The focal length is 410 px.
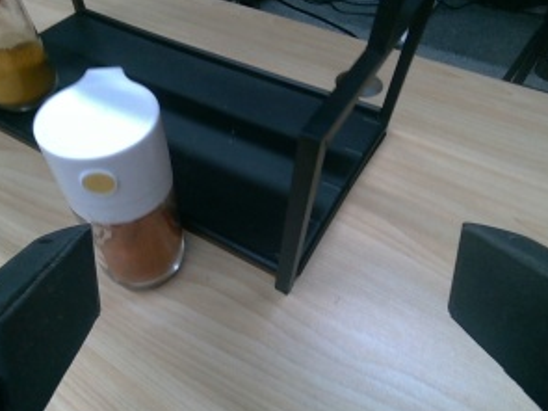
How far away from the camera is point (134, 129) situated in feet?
0.584

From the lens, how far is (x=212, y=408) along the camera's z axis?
228mm

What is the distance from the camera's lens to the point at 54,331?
6.7 centimetres

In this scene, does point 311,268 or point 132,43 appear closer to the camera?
point 311,268

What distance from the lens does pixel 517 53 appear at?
171.4cm

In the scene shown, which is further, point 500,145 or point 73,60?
point 73,60

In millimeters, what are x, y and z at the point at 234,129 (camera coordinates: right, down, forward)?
(-36, -68, 360)

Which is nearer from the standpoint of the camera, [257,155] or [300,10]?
[257,155]

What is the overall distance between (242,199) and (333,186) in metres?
0.073

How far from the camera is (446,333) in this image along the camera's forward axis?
26.9 cm

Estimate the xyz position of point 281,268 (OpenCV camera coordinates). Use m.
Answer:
(0.004, 0.040, 0.255)

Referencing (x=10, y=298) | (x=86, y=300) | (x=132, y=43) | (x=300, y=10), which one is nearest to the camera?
(x=10, y=298)

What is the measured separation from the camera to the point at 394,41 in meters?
0.221

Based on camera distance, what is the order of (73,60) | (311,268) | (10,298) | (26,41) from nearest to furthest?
(10,298) → (311,268) → (26,41) → (73,60)

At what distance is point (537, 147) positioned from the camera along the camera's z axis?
389 mm

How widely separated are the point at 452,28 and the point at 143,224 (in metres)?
1.955

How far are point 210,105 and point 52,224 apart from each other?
0.579 feet

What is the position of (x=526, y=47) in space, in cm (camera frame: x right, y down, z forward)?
(57.6, -36.3, 99.1)

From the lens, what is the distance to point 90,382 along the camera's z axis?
0.229 meters

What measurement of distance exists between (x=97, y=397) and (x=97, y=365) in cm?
1.8

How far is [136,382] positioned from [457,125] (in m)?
0.357

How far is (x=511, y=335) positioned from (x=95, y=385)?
22.8cm

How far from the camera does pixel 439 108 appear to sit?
419 mm
